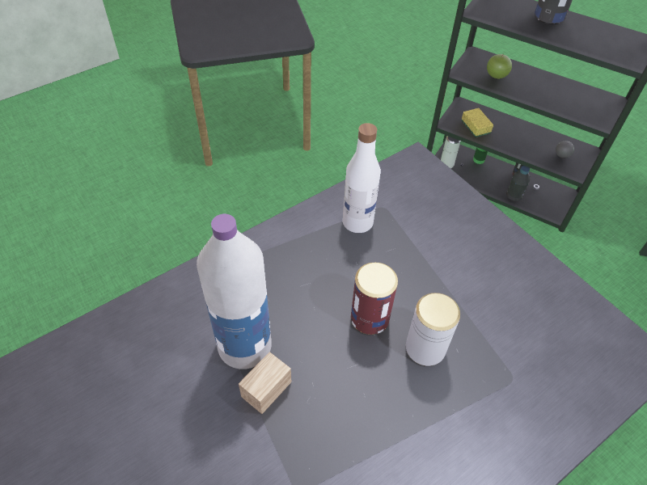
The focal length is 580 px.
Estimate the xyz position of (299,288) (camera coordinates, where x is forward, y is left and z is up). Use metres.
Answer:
(1.026, 0.042, -0.082)

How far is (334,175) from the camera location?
2171 millimetres

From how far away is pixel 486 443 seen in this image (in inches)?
34.04

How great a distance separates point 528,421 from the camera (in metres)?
0.887

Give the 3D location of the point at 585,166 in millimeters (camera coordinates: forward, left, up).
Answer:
(1909, -860, 251)

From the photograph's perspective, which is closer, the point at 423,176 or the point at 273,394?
the point at 273,394

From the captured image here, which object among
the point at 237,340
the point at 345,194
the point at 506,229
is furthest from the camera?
the point at 506,229

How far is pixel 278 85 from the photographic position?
98.38 inches

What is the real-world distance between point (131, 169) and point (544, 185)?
5.033ft

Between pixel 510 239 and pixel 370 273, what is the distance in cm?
35.6

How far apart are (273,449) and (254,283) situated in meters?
0.266

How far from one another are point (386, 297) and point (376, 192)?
9.20 inches

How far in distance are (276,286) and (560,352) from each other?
491 mm

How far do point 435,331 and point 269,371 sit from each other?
255 mm

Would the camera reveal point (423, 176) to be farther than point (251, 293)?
Yes

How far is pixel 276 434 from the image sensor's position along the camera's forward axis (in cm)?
86.5

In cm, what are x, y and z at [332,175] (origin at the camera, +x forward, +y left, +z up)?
(217.3, -3.5, 25.3)

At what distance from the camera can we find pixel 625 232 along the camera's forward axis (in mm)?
2033

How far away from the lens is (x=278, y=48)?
187.8 cm

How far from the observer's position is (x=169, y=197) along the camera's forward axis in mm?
2084

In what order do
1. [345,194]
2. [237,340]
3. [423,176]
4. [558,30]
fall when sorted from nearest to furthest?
[237,340], [345,194], [423,176], [558,30]

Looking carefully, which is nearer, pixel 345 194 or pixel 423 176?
pixel 345 194

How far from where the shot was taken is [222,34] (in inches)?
75.54
